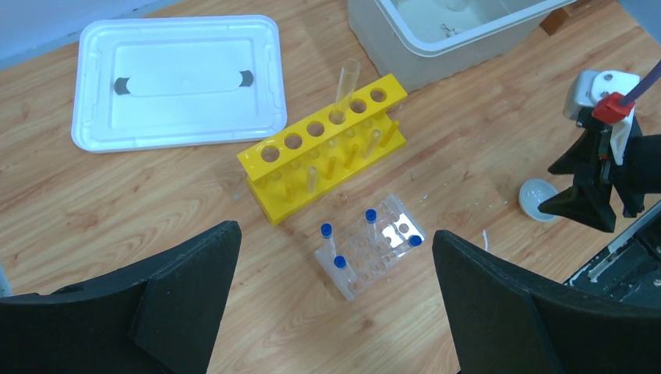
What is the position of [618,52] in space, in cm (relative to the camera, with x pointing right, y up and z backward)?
(52.6, 25.7, -62.0)

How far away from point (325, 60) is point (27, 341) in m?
0.552

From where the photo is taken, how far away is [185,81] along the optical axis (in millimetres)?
511

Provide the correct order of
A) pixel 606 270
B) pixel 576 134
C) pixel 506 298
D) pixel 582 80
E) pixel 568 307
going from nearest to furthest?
1. pixel 568 307
2. pixel 506 298
3. pixel 582 80
4. pixel 606 270
5. pixel 576 134

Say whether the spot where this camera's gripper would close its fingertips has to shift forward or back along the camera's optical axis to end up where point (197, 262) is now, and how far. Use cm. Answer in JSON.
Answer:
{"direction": "back", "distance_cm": 4.3}

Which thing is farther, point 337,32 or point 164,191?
point 337,32

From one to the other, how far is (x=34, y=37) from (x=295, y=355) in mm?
596

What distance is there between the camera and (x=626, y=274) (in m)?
0.492

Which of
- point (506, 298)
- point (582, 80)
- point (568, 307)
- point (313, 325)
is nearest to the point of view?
point (568, 307)

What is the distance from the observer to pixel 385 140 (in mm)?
482

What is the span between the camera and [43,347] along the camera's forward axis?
5.4 cm

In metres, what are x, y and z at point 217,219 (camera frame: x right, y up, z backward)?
(-0.163, -0.039, -0.459)

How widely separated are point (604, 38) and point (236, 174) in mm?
714

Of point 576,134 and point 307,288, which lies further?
point 576,134

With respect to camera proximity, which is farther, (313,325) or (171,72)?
(171,72)

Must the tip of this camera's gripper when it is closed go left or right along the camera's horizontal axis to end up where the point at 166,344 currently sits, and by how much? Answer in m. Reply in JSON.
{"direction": "left", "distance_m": 0.044}

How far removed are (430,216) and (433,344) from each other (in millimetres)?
171

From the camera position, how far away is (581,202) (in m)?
0.353

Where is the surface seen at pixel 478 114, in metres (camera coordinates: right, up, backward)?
(0.234, 0.125, -0.550)

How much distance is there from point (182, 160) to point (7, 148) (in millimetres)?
232

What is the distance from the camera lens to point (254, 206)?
0.469m

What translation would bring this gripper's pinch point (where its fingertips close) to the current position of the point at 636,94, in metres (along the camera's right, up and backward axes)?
(0.240, 0.095, -0.116)

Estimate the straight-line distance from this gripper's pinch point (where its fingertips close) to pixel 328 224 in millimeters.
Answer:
239

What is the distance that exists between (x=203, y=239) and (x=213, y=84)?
45.6 centimetres

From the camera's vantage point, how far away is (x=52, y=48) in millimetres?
511

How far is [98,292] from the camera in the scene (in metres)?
0.069

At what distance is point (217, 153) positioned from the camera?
0.486 metres
